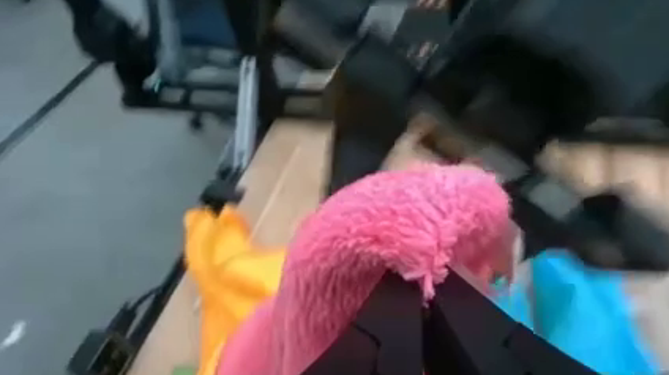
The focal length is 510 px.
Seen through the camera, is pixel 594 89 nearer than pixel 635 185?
Yes

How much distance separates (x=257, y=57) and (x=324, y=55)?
56.9 cm

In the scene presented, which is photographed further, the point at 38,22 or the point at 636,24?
the point at 38,22

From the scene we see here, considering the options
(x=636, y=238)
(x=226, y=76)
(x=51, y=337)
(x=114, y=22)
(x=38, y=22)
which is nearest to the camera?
(x=636, y=238)

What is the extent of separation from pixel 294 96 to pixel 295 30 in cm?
63.4

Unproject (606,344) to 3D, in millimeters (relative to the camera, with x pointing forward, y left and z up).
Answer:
(421, -237, -137)

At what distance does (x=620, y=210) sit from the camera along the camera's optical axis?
182 millimetres

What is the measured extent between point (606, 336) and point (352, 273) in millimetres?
418

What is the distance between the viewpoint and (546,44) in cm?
15.3

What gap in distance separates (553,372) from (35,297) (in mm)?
2002

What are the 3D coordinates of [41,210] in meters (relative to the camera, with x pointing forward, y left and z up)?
(2.060, 1.127, -0.089)

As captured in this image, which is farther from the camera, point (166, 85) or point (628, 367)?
point (166, 85)

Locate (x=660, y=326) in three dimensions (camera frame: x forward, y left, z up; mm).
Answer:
(473, -322, -138)

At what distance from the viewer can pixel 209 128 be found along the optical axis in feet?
7.425

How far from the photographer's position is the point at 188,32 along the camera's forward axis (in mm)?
1707

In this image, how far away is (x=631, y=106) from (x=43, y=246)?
6.948 feet

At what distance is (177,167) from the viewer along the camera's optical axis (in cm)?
210.6

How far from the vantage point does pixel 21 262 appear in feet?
6.164

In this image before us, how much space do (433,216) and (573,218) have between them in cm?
10.7

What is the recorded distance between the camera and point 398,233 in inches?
3.91

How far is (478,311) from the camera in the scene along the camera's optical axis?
0.077 meters

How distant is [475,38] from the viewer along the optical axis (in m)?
0.173

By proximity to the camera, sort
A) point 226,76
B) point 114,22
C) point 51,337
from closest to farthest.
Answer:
1. point 114,22
2. point 226,76
3. point 51,337
